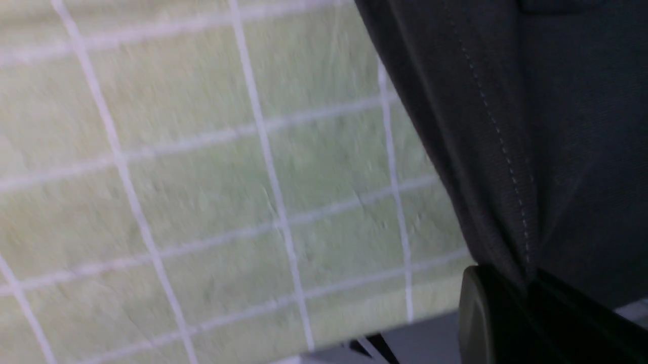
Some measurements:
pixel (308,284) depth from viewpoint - 21.5 cm
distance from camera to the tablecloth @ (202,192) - 18.4 cm
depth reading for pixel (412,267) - 22.6 cm
